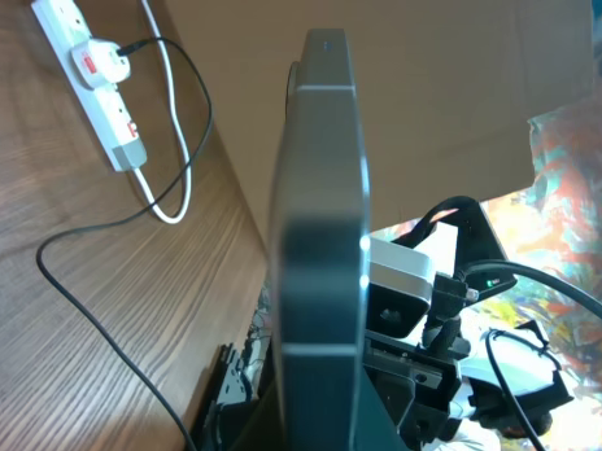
I'd like to know the width of the plug.
a: 4.7 cm
b: 9.0 cm
=> a: 4.7 cm
